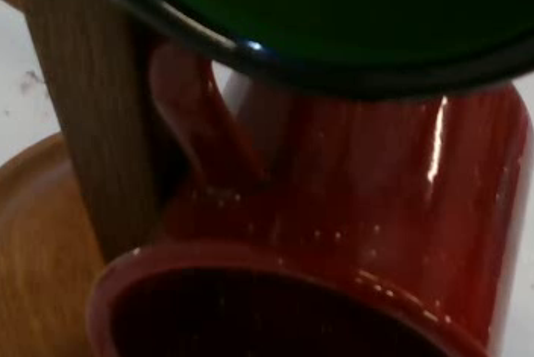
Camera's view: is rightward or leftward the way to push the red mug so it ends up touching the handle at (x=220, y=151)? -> leftward
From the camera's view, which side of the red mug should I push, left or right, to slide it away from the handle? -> left
